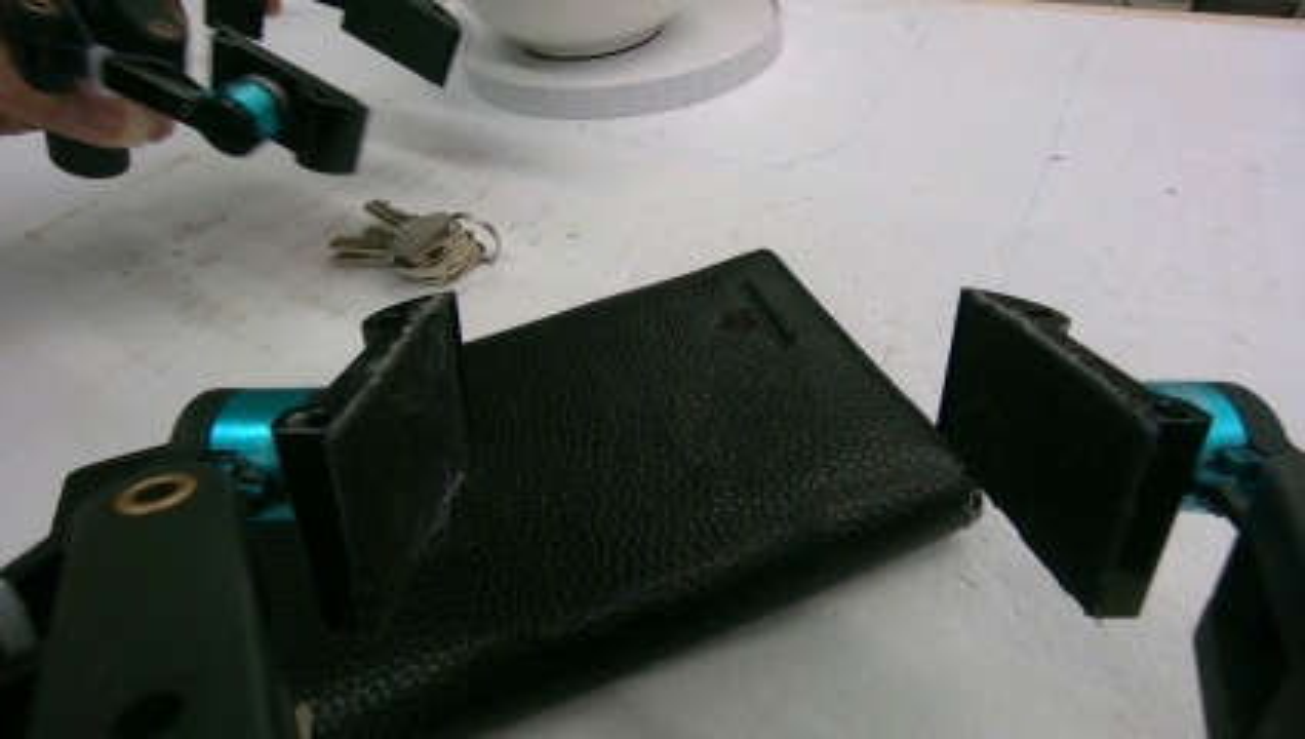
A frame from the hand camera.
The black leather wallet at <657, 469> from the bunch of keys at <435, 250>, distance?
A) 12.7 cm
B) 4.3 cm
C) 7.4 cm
A) 12.7 cm
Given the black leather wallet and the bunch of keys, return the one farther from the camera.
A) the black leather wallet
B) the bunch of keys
B) the bunch of keys
